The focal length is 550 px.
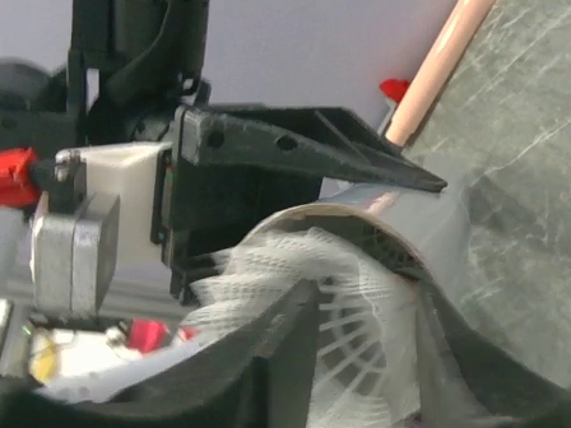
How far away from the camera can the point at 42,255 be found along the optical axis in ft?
0.776

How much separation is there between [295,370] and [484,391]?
0.141ft

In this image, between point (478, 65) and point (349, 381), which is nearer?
point (349, 381)

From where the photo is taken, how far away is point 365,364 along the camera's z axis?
0.166m

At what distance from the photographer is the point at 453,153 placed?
566 mm

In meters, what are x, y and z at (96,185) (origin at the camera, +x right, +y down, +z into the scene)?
(-0.078, -0.012, 0.252)

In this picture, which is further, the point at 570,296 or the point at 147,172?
the point at 570,296

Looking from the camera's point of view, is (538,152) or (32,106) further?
(538,152)

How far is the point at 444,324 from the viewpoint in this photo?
0.333 ft

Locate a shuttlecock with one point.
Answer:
[347,338]

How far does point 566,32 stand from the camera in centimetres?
45.6

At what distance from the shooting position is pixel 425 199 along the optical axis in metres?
0.283

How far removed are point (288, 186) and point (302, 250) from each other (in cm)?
14.4

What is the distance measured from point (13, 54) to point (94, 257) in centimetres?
42.4

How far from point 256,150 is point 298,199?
6.6 centimetres

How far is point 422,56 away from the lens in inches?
25.23

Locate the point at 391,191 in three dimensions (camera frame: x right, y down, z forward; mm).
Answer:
(55, -12, 282)

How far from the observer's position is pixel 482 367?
80mm
